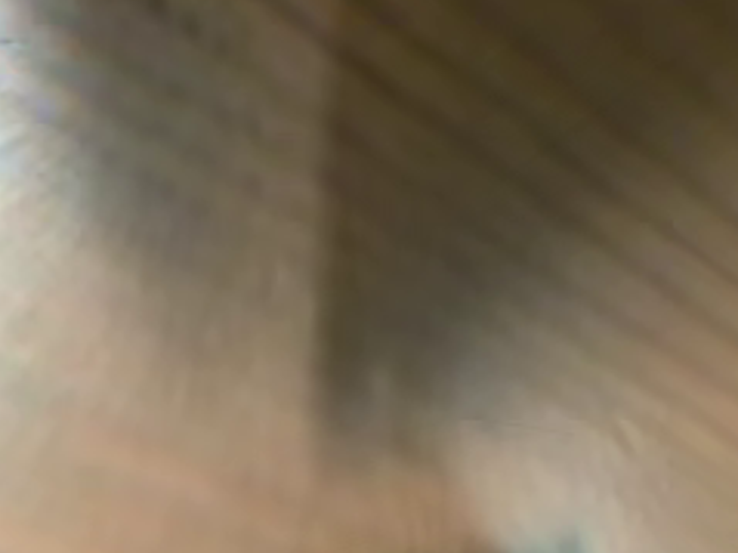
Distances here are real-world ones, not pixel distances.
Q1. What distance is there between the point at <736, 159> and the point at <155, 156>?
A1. 52 mm

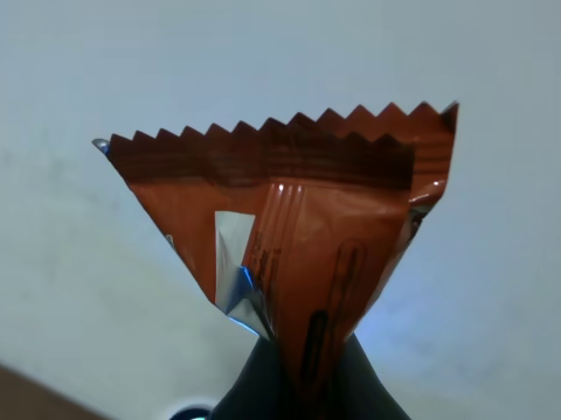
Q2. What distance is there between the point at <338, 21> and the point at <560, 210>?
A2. 136 mm

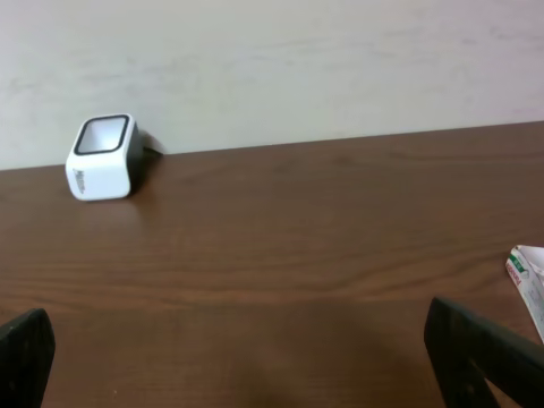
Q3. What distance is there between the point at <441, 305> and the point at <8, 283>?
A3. 411 mm

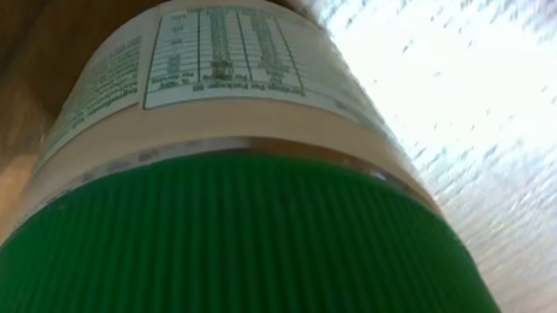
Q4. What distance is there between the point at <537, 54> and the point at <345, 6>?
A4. 50 mm

